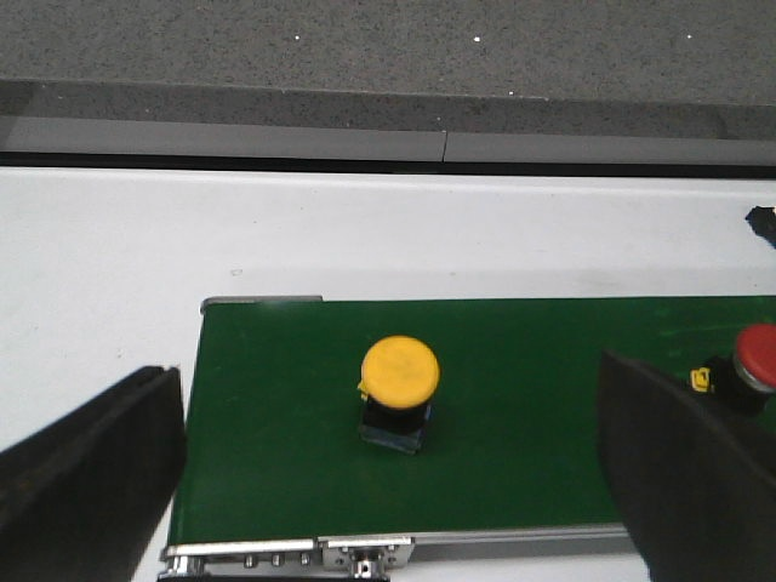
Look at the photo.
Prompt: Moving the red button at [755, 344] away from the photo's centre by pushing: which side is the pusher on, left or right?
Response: left

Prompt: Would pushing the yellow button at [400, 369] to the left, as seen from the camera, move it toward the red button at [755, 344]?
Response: no

